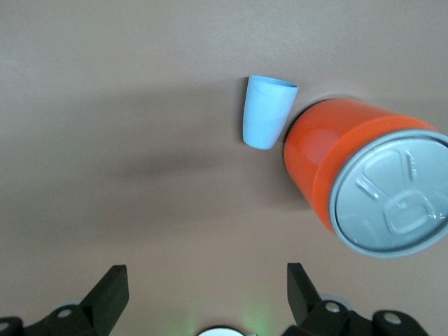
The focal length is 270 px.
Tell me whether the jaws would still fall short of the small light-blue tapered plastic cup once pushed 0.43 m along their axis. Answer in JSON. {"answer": false}
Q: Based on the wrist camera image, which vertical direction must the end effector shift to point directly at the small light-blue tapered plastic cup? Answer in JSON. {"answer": "up"}
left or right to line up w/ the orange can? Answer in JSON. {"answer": "right"}
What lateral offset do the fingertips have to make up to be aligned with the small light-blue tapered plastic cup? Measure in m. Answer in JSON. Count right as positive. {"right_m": 0.078}
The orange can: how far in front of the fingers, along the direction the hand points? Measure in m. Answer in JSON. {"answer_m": 0.199}
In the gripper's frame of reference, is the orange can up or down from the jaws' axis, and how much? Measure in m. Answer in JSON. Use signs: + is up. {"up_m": 0.089}
